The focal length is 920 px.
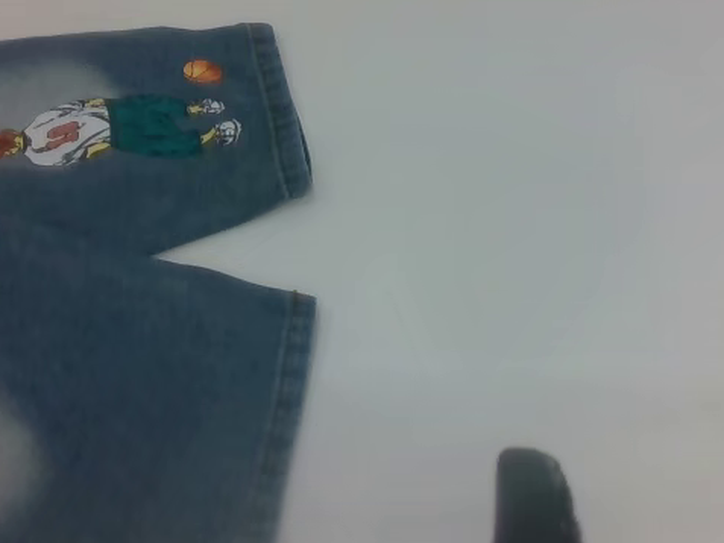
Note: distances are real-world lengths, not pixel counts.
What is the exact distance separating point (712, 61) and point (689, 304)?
22.6 centimetres

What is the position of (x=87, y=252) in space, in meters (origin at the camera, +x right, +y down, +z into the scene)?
(-0.165, -0.011, 0.562)

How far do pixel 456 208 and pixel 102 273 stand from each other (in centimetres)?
22.1

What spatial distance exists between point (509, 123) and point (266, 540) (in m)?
0.332

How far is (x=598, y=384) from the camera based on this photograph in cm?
50.7

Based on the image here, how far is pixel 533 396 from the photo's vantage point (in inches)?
19.83

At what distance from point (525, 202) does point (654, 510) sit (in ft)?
0.698

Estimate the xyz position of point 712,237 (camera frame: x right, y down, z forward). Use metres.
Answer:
(0.216, -0.021, 0.568)

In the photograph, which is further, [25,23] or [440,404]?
[25,23]

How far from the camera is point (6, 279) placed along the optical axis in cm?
54.9

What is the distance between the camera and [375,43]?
695 millimetres

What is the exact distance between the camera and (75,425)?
0.490 metres

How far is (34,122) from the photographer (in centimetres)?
63.7

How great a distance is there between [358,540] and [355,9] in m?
0.429

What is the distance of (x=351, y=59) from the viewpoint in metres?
0.684

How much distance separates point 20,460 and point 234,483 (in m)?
0.110

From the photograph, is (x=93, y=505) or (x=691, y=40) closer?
(x=93, y=505)

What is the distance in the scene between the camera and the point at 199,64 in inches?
26.64

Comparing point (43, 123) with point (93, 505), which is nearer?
point (93, 505)

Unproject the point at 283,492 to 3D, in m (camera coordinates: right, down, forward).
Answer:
(-0.040, 0.112, 0.470)

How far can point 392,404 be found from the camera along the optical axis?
503 mm
